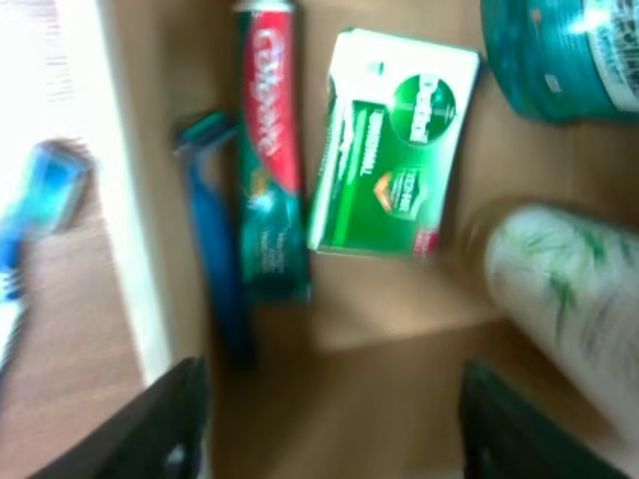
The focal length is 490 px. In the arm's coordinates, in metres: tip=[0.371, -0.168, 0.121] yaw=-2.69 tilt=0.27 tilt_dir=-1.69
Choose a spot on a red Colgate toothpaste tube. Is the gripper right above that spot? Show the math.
Red Colgate toothpaste tube: pixel (270, 175)
Spot straight below the gripper: (295, 225)
Offset right in the picture ≈ -0.011 m
Offset up in the picture ≈ 0.022 m
Picture right, in the arm's axes = (cos(yaw), sin(yaw)) = (cos(-2.69), sin(-2.69)) = (-0.900, -0.436)
Picture up, in the arm's axes = (-sin(yaw), cos(yaw)) = (0.436, -0.900)
Move = offset right × picture right + offset up × picture up = -0.011 × (-0.900, -0.436) + 0.022 × (0.436, -0.900) = (0.019, -0.015) m
New position = tip + move = (0.371, -0.168) + (0.019, -0.015) = (0.390, -0.183) m
Distance to move = √(0.019² + (-0.015)²) = 0.024 m
Lined up (within 0.02 m)? 0.024 ≥ 0.02, so no
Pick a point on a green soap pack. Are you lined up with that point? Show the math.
Green soap pack: pixel (402, 79)
Spot straight below the gripper: (295, 225)
Offset right in the picture ≈ 0.040 m
Offset up in the picture ≈ 0.060 m
Picture right, in the arm's axes = (cos(yaw), sin(yaw)) = (cos(-2.69), sin(-2.69)) = (-0.900, -0.436)
Picture up, in the arm's axes = (-sin(yaw), cos(yaw)) = (0.436, -0.900)
Move = offset right × picture right + offset up × picture up = 0.040 × (-0.900, -0.436) + 0.060 × (0.436, -0.900) = (-0.010, -0.071) m
New position = tip + move = (0.371, -0.168) + (-0.010, -0.071) = (0.361, -0.239) m
Distance to move = √((-0.010)² + (-0.071)²) = 0.072 m
Lined up (within 0.02 m)? 0.072 ≥ 0.02, so no
